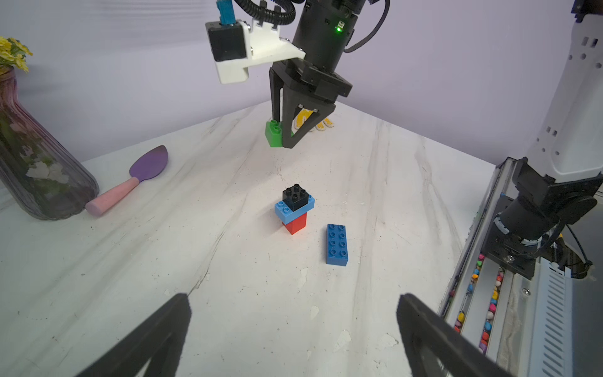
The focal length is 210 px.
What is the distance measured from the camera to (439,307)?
0.312 meters

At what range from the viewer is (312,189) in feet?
1.562

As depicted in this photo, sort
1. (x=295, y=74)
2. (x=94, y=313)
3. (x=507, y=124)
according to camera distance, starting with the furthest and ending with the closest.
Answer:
(x=507, y=124) > (x=94, y=313) > (x=295, y=74)

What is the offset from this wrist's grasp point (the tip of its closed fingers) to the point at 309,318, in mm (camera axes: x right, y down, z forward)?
(15, 120, 194)

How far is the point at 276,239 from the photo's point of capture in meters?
0.376

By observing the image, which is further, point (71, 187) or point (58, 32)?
point (58, 32)

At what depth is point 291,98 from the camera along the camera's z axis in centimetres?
24.9

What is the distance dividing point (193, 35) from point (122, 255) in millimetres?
520

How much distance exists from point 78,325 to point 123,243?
4.46 inches

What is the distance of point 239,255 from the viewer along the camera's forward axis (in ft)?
1.144

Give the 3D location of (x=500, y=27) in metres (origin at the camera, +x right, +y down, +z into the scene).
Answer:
(0.503, -0.369, 0.522)

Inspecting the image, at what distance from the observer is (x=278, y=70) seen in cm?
25.0

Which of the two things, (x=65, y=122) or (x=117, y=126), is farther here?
(x=117, y=126)

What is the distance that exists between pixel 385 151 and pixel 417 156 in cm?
9.0

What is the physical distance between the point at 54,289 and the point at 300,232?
0.360 m

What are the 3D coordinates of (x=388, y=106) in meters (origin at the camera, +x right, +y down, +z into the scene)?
(0.338, -0.279, 0.789)

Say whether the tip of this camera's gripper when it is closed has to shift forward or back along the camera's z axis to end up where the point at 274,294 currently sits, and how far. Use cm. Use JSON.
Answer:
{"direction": "forward", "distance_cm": 21.3}

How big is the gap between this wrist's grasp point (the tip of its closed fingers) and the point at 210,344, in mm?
239

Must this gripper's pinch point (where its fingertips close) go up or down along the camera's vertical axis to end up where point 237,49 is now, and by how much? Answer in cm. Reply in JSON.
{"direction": "up", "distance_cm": 17.2}

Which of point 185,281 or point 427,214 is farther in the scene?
point 427,214

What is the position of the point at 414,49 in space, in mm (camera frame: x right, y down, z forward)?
(366, -403, 664)

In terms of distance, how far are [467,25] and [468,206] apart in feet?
1.503

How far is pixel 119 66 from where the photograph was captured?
0.476 metres

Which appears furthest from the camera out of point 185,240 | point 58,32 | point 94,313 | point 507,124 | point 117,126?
point 507,124

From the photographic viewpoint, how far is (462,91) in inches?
24.59

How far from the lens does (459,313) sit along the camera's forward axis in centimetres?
30.8

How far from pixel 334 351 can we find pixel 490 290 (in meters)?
0.272
